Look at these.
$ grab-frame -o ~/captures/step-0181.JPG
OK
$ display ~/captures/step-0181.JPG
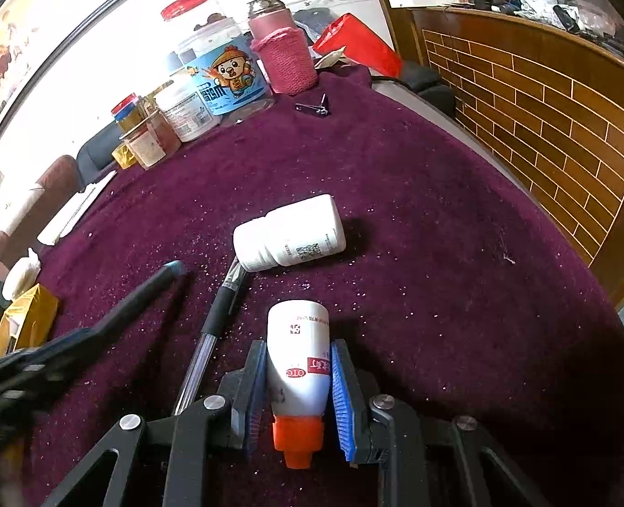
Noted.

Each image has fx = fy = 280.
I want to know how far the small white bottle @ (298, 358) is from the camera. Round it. ~0.10 m
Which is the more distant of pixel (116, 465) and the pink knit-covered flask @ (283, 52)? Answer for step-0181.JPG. the pink knit-covered flask @ (283, 52)
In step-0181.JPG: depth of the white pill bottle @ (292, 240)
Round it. ~0.15 m
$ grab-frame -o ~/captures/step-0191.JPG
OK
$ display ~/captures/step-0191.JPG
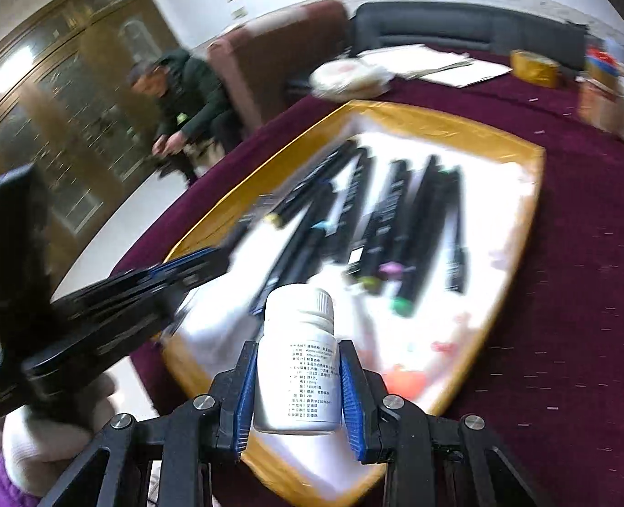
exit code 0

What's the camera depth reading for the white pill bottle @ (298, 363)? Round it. ~0.09 m
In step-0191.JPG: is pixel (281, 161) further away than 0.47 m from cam nope
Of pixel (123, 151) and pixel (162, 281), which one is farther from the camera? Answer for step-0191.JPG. pixel (123, 151)
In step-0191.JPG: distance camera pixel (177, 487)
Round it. ~0.04 m
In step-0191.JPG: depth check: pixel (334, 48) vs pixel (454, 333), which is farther pixel (334, 48)
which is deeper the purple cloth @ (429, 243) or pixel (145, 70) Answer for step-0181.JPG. pixel (145, 70)
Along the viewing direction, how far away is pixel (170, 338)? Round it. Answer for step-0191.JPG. ~0.19 m
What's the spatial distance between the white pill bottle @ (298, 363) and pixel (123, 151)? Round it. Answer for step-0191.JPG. ~3.07 m
